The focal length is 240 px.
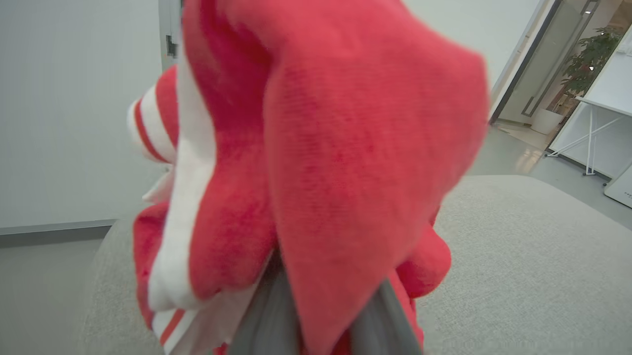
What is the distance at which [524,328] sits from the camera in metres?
0.231

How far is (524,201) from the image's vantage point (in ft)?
1.589

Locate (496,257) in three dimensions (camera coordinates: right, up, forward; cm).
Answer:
(24.0, -10.6, 31.4)

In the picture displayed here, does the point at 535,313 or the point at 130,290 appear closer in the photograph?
the point at 130,290

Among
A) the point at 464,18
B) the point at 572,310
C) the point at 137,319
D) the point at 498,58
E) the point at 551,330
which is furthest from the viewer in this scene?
the point at 498,58

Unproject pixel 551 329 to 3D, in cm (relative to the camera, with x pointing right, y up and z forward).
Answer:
(24.6, -15.8, 23.7)

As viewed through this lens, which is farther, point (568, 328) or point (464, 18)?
point (464, 18)

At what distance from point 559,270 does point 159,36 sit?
2.442 ft

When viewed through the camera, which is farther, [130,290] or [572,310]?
[572,310]

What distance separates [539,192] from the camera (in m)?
0.549

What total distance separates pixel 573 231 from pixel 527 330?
33.8 cm

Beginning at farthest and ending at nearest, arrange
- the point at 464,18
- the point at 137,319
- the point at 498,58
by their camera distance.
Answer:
1. the point at 498,58
2. the point at 464,18
3. the point at 137,319

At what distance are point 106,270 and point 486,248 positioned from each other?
442 millimetres

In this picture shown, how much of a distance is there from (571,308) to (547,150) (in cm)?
351.4

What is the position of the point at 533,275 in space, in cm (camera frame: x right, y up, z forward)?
(28.1, -12.7, 30.1)

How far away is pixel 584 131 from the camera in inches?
91.87

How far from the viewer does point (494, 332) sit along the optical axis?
0.723 feet

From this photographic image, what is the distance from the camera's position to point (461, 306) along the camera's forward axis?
237 millimetres

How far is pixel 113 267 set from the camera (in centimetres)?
22.1

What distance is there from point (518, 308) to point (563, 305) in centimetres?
7.6

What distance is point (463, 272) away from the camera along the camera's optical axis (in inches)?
10.88

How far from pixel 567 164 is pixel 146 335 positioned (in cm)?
381.2

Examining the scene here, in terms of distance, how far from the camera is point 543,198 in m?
0.518
